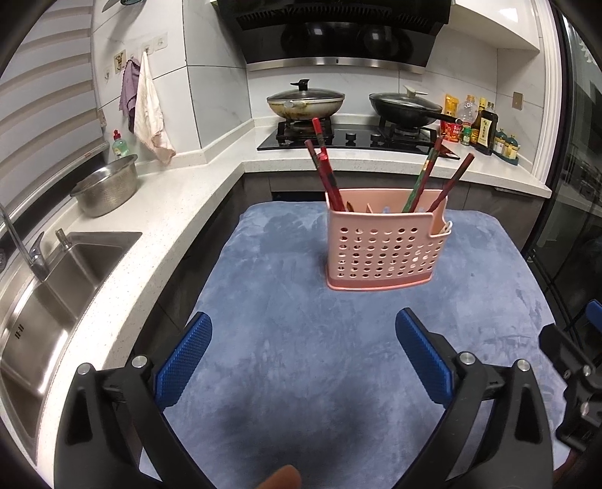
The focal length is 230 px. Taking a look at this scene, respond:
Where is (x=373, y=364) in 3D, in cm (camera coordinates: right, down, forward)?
(9.4, 15.6, 26.1)

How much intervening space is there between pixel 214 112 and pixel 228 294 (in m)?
0.71

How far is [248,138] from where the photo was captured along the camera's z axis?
36.46 inches

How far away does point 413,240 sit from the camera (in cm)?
28.9

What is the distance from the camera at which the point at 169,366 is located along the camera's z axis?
6.6 centimetres

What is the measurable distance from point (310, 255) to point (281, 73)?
1.04 metres

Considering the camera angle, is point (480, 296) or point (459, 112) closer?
point (480, 296)

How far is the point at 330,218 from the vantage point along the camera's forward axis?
28.3 cm

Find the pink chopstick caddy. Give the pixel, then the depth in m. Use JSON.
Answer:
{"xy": [387, 248], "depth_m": 0.298}

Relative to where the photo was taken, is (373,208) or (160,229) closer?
(373,208)

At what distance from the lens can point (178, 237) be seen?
0.40 metres

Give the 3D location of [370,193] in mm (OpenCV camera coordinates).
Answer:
(99, -73, 313)

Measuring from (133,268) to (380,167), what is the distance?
69.1 centimetres

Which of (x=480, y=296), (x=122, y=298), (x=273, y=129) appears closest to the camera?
(x=122, y=298)

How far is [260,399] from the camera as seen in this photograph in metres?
0.24

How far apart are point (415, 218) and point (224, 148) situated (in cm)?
79.0

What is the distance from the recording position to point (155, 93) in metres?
0.53

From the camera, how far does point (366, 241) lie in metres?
0.29
